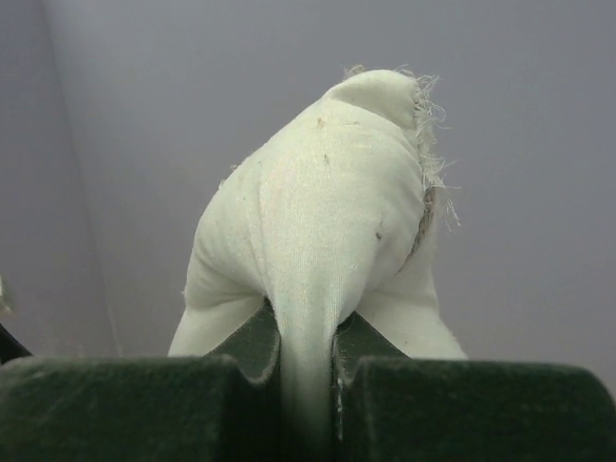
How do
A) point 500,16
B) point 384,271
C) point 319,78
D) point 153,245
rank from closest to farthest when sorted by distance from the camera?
point 384,271 < point 500,16 < point 319,78 < point 153,245

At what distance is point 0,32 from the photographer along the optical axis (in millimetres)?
687

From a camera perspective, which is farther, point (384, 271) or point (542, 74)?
point (542, 74)

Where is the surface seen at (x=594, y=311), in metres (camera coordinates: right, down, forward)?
(0.369, 0.103, 0.519)

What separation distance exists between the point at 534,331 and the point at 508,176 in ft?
0.720

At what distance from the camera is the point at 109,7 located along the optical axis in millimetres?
674

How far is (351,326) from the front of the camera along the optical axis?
96 millimetres

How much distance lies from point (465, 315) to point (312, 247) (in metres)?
0.555

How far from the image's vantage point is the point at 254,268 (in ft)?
0.367

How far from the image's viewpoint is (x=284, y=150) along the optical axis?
0.115 meters

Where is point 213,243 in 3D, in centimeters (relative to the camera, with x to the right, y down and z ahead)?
(-3.1, 0.4, 13.6)

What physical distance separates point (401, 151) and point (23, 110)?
32.81 inches

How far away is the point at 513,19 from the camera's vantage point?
0.463 meters

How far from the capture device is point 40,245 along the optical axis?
2.575 feet

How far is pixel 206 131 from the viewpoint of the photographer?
26.55 inches

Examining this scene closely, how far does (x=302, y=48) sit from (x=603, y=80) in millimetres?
363

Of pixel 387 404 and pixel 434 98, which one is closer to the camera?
pixel 387 404

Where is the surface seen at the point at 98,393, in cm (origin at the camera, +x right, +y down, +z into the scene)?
(-1.7, 1.3, 3.3)

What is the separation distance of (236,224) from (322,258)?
0.111 feet

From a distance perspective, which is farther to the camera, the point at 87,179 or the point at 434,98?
the point at 87,179

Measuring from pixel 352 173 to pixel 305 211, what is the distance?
0.053 feet

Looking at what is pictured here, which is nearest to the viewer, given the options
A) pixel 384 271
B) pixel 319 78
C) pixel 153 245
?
pixel 384 271

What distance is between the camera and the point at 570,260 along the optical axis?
1.687 ft
